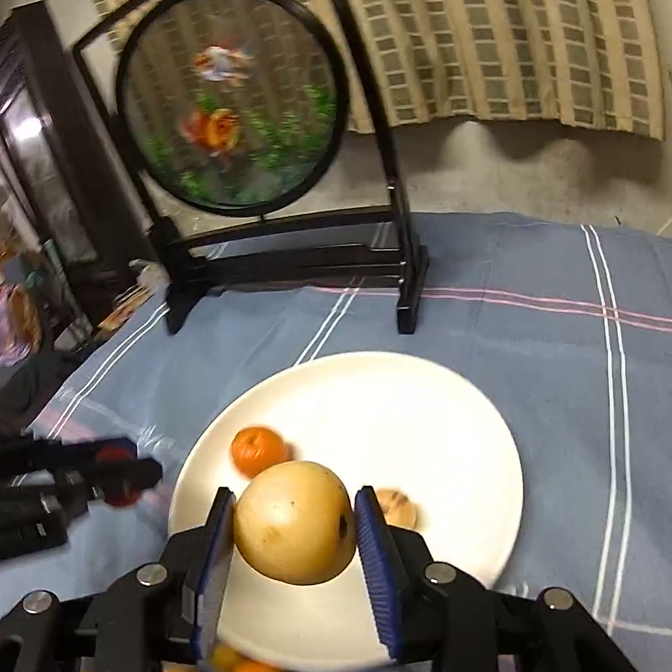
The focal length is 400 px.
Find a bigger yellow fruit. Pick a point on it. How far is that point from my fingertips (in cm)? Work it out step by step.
Where the fingertips would meet: at (301, 507), depth: about 12.9 cm
Bigger yellow fruit: at (294, 517), depth: about 10.2 cm
Forward = object depth - fingertip depth = 10.2 - 12.9 = -2.7 cm
Right of the fingertips: about -0.2 cm
Down from the fingertips: about -0.5 cm
Total distance = sqrt(forward^2 + right^2 + down^2) = sqrt((-2.7)^2 + (-0.2)^2 + (-0.5)^2) = 2.8 cm
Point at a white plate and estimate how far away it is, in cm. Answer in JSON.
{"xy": [388, 419], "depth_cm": 32.1}
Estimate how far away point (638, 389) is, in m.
0.243
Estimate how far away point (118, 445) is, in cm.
21.3
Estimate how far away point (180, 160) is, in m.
0.421
